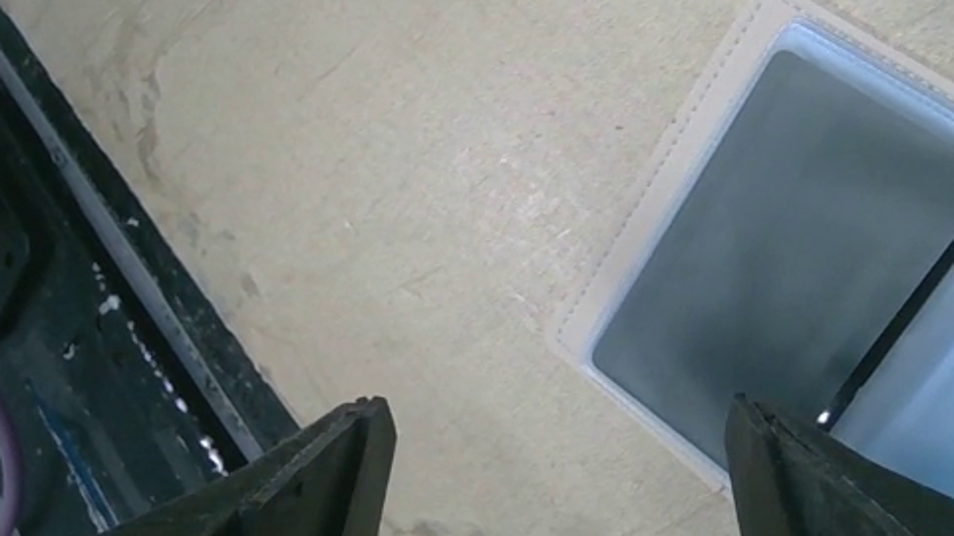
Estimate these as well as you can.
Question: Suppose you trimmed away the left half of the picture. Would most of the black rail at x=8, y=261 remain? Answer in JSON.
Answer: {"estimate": "no"}

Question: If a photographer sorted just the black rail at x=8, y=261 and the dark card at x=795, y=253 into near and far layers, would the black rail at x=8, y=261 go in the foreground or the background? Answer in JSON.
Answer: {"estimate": "the background"}

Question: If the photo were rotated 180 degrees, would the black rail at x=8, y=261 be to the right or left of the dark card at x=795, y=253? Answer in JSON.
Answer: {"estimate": "right"}

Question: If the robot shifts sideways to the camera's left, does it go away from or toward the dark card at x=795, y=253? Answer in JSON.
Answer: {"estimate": "away from"}

